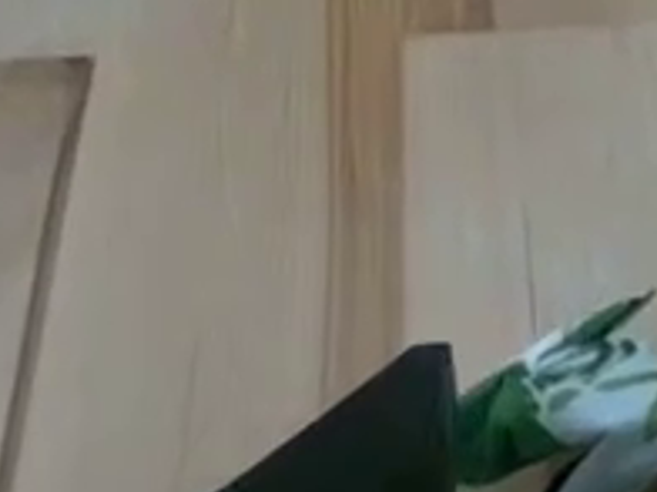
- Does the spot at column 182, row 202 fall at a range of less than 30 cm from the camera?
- yes
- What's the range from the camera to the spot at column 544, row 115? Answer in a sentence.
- The depth of the spot at column 544, row 115 is 13.8 cm.
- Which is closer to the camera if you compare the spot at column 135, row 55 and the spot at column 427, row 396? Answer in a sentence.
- The nearer to the camera, of the spot at column 135, row 55 and the spot at column 427, row 396, is the spot at column 427, row 396.
